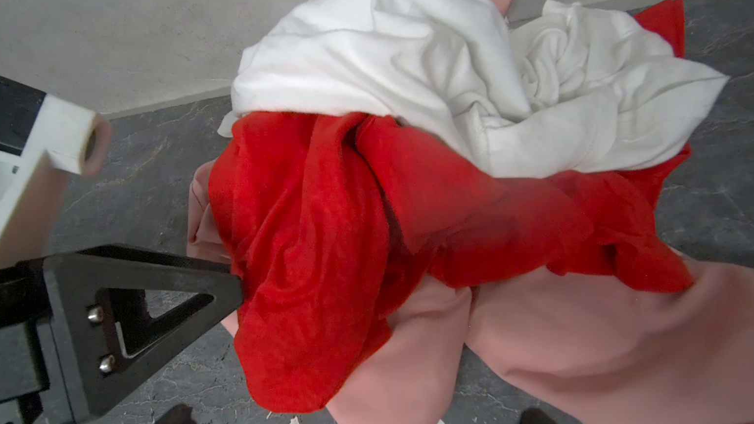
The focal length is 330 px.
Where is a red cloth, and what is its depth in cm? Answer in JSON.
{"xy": [349, 205], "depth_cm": 16.4}
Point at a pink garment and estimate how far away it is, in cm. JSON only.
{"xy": [715, 366], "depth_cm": 15.4}
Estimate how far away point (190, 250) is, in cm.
26.0
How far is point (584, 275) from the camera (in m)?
0.207
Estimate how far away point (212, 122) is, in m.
0.433
